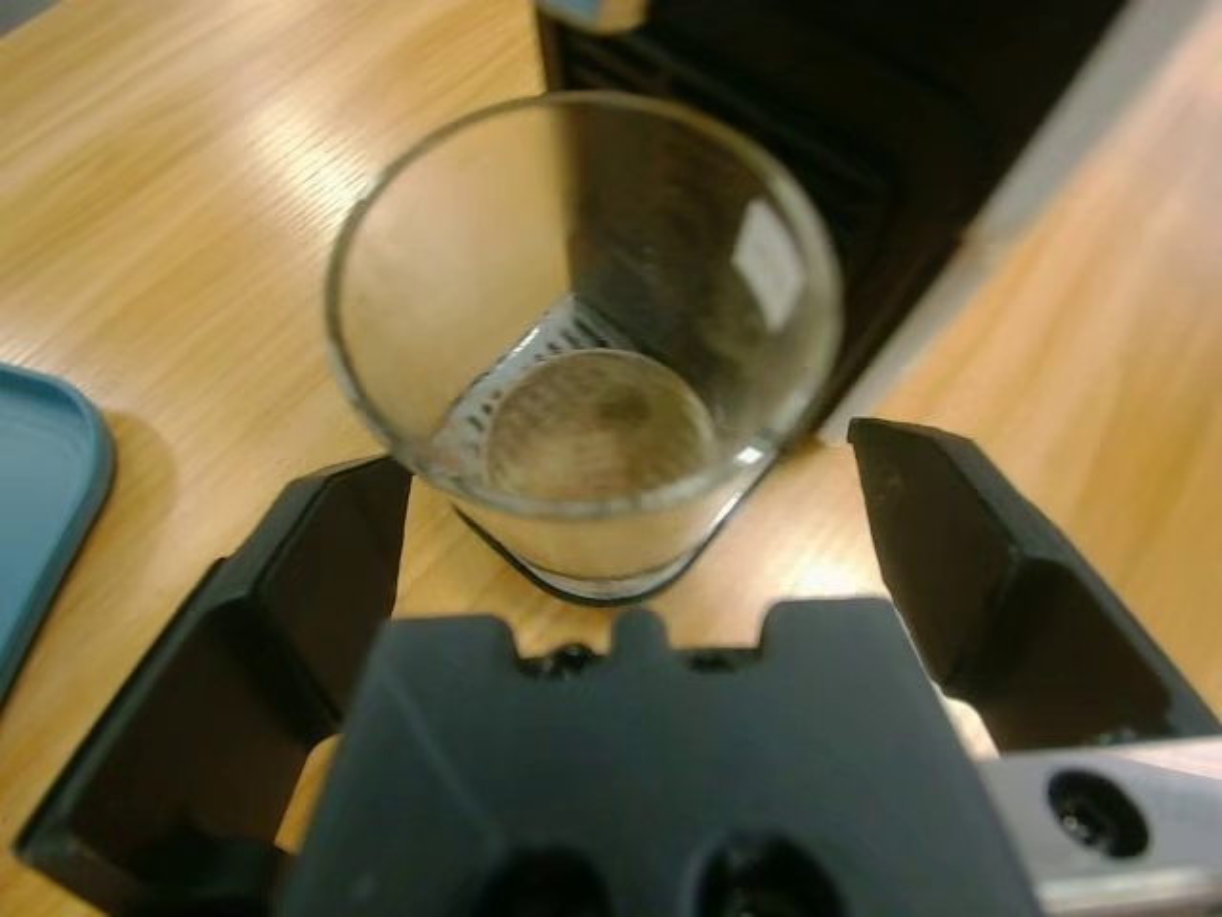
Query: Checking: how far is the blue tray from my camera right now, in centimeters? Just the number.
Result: 17.8
